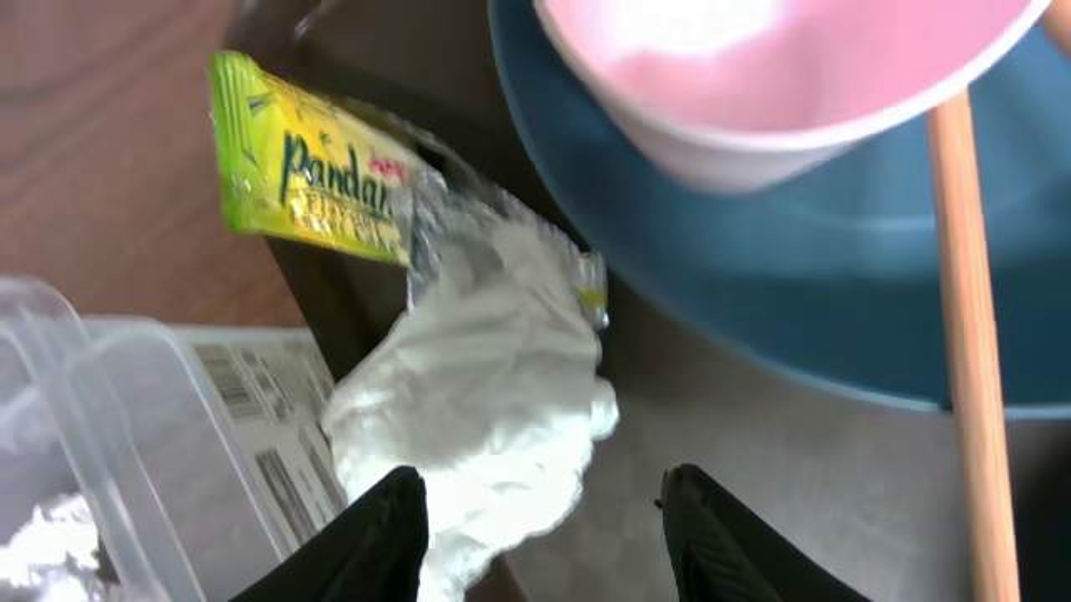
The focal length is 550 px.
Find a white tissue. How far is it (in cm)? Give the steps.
Pixel: (477, 402)
Endpoints: (402, 318), (561, 520)
Size in the image = √((561 − 402)² + (520 − 318)²) = 257 px
True size ≈ 7.3 cm
Distance = focal length × true size ÷ size in the image = 550 × 7.3 ÷ 257 = 15.6 cm
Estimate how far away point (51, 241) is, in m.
0.236
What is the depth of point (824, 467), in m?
0.152
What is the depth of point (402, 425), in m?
0.143
